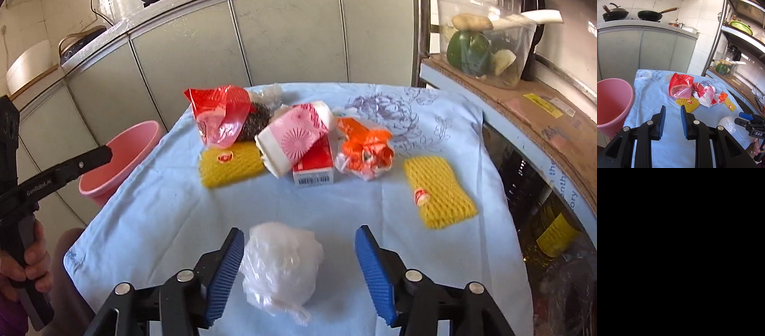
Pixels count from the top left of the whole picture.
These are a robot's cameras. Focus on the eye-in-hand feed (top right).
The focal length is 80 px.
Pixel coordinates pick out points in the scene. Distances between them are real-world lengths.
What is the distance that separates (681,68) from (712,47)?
680mm

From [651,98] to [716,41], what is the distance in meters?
0.581

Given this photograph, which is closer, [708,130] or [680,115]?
[708,130]

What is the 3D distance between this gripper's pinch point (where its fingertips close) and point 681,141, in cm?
10.3

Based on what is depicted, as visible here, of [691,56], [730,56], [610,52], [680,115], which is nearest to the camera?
[680,115]

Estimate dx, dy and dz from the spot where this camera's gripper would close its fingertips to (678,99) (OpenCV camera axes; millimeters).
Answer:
(4, 8, 129)

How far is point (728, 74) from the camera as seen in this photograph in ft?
1.805

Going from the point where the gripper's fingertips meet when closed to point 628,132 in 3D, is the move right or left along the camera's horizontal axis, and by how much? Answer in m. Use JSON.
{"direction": "left", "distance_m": 0.037}

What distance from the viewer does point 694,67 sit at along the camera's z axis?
117.8 cm

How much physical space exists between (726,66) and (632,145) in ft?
2.112

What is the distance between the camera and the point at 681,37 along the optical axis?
2.692 feet

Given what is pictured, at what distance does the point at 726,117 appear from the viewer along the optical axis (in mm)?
212

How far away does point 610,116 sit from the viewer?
264mm

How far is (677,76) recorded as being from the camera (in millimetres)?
249

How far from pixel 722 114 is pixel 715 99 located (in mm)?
72

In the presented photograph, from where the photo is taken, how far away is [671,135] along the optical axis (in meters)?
0.166

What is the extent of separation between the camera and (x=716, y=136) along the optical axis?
0.199 feet

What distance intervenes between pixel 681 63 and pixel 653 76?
80.9 centimetres

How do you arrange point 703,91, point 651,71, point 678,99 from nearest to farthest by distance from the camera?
point 678,99, point 703,91, point 651,71

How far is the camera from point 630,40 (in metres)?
0.482

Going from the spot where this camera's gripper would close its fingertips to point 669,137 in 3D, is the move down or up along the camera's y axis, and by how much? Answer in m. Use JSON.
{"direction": "down", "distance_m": 0.087}

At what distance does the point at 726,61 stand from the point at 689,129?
0.586 m

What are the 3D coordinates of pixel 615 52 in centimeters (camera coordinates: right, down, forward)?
(-51.5, -26.3, 44.6)

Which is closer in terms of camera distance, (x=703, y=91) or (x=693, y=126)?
(x=693, y=126)

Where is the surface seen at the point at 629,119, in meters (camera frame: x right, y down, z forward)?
(-0.125, 0.088, 0.152)

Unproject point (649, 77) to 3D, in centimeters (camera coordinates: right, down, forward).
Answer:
(-13.6, -3.0, 32.1)

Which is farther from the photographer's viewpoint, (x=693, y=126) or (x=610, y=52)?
(x=610, y=52)
